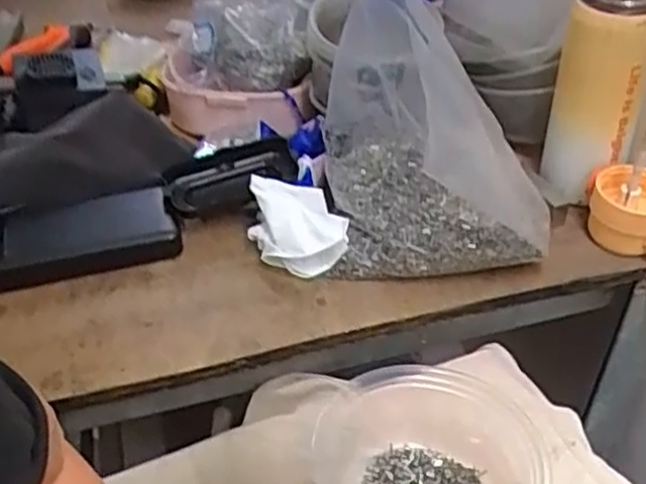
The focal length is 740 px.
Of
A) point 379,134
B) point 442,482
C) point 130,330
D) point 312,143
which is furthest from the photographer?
point 312,143

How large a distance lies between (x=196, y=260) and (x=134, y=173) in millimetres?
104

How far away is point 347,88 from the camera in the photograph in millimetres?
636

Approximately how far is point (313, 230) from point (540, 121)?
0.256 m

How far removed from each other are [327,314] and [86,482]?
24.8 centimetres

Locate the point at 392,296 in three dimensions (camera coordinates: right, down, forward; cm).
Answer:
(5.3, 4.2, 57.2)

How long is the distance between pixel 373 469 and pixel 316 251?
17.1 cm

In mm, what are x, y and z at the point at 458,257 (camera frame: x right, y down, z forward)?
(105, 12, 573)

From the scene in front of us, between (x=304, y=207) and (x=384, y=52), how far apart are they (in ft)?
0.450

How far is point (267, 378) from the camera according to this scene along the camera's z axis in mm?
583

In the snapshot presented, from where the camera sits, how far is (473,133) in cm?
57.3

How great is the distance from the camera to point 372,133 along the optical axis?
0.619 metres

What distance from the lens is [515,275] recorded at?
1.904ft

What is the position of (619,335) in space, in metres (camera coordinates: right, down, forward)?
(0.259, 0.082, 0.641)

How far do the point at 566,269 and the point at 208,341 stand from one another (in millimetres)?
286

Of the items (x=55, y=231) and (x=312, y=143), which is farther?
(x=312, y=143)

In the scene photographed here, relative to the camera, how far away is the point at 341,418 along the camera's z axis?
51.7 cm

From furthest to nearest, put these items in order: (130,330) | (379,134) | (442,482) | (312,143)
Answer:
(312,143)
(379,134)
(130,330)
(442,482)

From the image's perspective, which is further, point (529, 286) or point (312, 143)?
point (312, 143)

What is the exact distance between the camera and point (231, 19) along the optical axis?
73.9 cm

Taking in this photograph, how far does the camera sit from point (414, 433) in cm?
50.3

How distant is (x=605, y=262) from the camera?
0.594 meters

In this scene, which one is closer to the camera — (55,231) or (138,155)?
(55,231)
